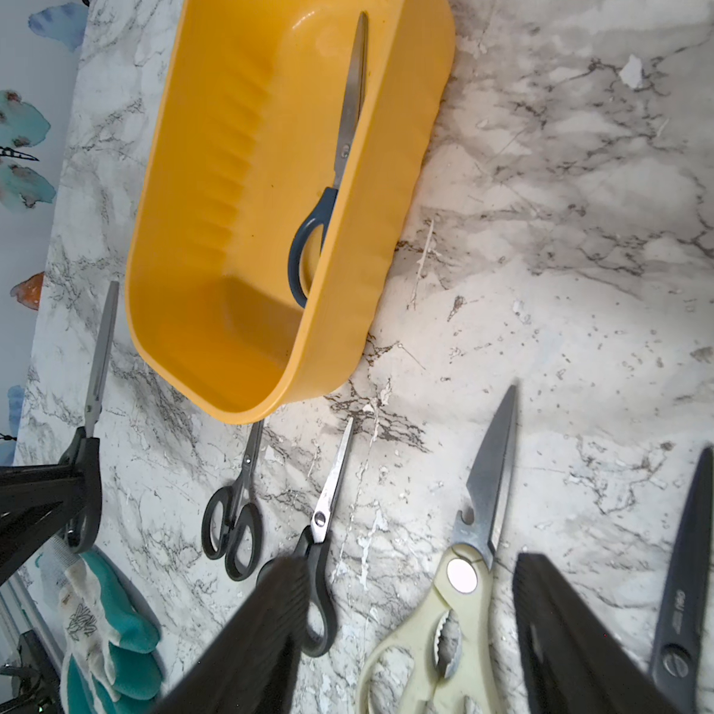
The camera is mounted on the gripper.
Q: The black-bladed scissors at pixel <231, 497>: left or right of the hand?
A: left
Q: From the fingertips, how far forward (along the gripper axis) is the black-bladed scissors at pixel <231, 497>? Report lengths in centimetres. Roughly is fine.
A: 15
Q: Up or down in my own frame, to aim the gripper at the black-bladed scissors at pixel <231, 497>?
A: down
